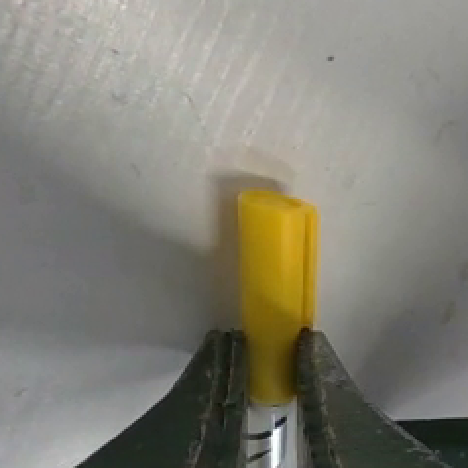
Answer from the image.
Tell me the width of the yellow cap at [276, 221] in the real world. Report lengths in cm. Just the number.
1.3
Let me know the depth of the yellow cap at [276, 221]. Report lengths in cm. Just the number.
13.1
